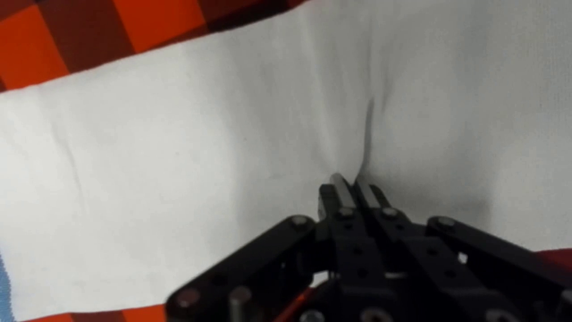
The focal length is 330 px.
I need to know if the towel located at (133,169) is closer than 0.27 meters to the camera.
yes

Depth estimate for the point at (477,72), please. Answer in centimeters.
The point at (477,72) has a depth from the camera of 14.8 centimeters.

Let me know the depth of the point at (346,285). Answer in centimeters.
The point at (346,285) sits 8.4 centimeters from the camera.

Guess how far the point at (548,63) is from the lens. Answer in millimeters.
The camera is separated from the point at (548,63) by 143 millimeters.

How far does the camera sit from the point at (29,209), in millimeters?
Along the camera's viewing axis, the point at (29,209) is 203 millimeters out.

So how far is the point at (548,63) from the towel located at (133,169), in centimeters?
The point at (548,63) and the towel located at (133,169) sit about 21.0 centimeters from each other.

